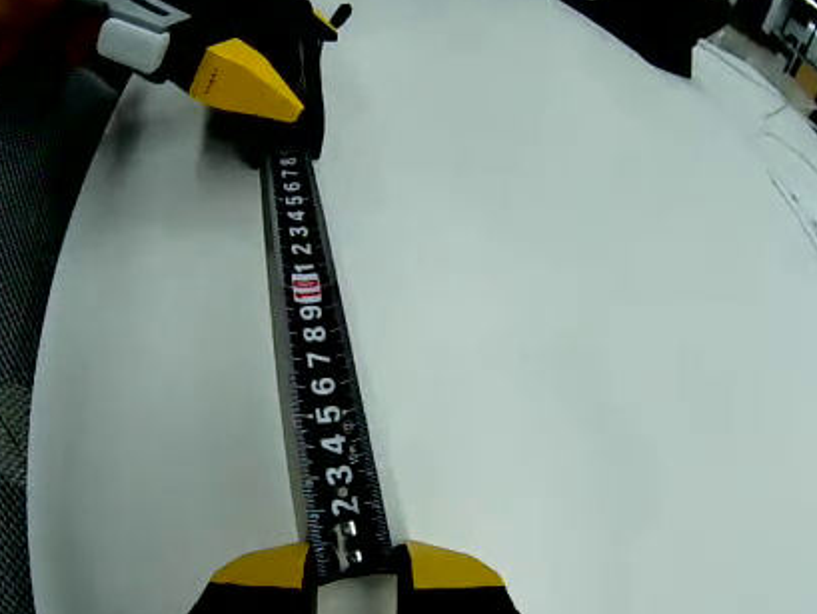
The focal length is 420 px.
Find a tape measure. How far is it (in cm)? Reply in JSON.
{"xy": [324, 421], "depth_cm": 12.6}
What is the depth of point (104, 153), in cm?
21.6
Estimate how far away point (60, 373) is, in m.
0.152
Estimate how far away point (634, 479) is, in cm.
13.1
